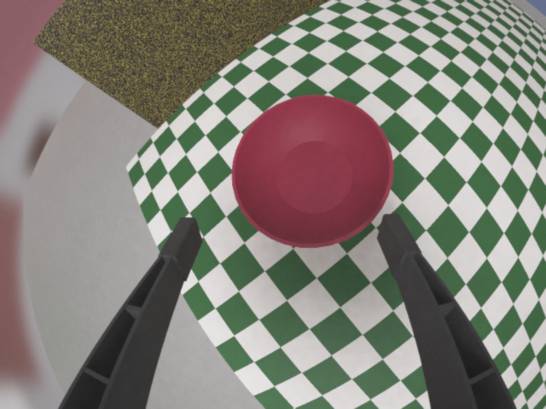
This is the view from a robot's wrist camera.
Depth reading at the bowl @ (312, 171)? Looks like 0.197 m.
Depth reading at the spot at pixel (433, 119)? Looks like 0.175 m.
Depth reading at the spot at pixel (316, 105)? Looks like 0.183 m.
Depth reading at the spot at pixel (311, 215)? Looks like 0.188 m.
